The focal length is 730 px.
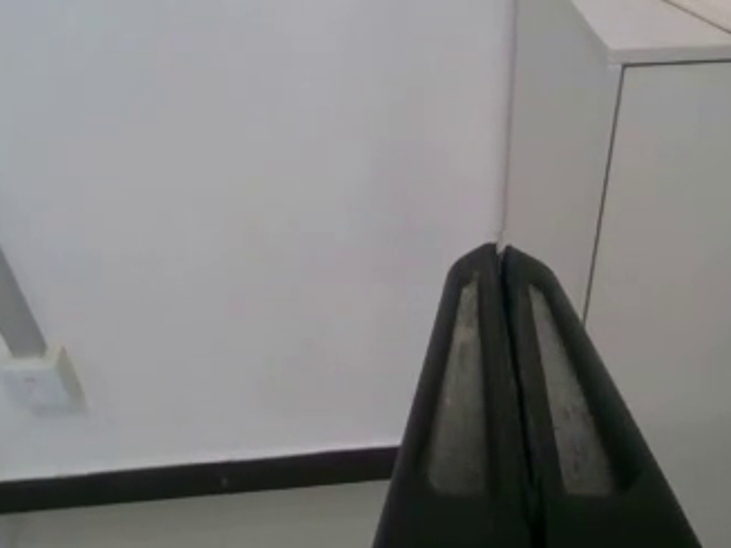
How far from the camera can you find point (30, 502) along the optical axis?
49.40 inches

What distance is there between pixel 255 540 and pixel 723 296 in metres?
0.864

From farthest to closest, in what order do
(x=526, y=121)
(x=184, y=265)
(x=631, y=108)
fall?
(x=184, y=265)
(x=526, y=121)
(x=631, y=108)

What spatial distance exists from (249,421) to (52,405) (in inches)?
11.03

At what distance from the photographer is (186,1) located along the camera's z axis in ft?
2.594

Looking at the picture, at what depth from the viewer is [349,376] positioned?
1.127m

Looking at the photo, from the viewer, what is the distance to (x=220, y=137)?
2.890 feet

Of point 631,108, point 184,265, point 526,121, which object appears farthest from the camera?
point 184,265

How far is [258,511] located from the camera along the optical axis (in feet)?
4.062

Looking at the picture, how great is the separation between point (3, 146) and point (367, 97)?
1.368ft

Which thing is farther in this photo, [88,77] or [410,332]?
[410,332]

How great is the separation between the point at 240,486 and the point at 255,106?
26.68 inches

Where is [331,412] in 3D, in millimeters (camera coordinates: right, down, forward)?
(-51, 221, 1175)

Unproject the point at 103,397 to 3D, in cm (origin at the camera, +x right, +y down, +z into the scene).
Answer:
(-38.5, 18.4, 112.8)

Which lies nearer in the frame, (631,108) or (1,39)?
(631,108)

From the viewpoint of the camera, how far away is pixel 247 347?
1.081 metres

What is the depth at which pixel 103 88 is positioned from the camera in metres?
0.842

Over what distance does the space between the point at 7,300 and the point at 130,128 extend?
0.303 metres

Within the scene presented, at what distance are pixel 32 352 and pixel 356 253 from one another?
18.38 inches

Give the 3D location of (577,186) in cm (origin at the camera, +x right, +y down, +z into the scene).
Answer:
(17.9, -7.3, 60.4)

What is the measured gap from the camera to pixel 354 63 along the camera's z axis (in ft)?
2.735

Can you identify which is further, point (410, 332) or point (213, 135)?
point (410, 332)

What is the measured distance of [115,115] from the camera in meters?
0.862
